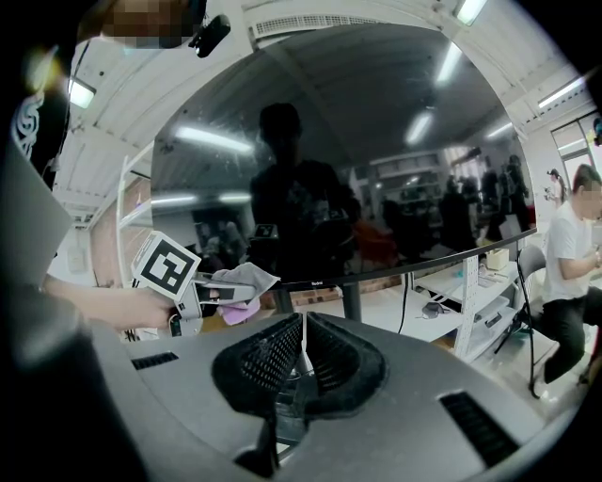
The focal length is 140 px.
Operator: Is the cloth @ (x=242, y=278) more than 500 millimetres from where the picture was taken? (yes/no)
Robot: No
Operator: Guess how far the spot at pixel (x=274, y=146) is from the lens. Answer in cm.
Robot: Around 24.4 centimetres
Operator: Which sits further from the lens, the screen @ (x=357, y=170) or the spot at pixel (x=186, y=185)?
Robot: The spot at pixel (x=186, y=185)
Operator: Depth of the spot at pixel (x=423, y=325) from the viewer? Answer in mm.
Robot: Around 502 millimetres
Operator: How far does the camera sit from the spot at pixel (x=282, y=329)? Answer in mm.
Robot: Around 83 millimetres
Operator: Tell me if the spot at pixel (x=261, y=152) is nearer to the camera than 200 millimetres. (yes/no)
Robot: No
